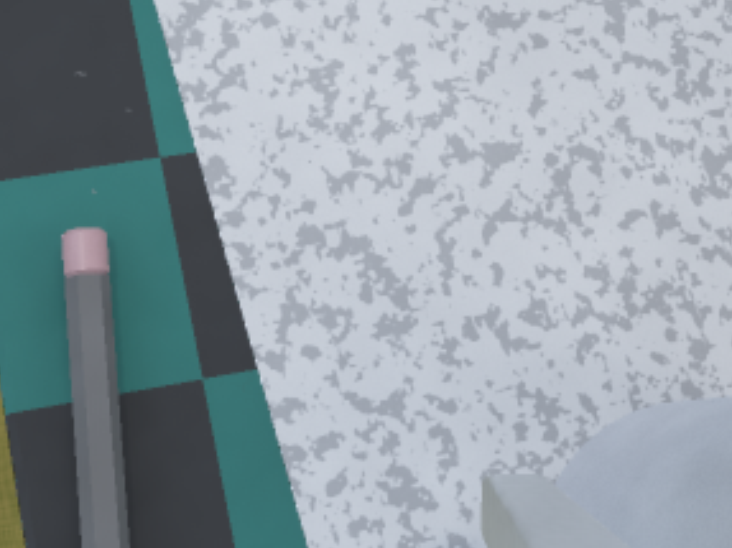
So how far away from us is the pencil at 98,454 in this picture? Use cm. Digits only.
25.1
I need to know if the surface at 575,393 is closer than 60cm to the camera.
yes
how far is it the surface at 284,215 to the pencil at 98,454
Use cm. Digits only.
7.6
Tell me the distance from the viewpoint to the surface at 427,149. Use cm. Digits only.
29.9
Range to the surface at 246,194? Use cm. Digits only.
28.2
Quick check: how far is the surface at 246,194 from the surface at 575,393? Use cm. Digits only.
9.5
